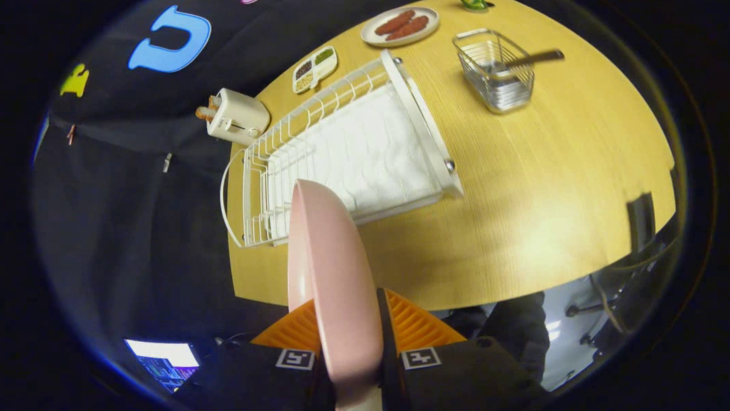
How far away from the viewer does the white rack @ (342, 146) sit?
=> Around 396 mm
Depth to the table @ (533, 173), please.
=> Around 219 mm
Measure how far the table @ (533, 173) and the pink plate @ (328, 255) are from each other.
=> Around 267 mm
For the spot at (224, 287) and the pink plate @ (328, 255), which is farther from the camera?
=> The spot at (224, 287)
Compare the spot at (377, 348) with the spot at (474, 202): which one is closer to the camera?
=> The spot at (377, 348)
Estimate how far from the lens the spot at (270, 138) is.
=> Around 523 mm
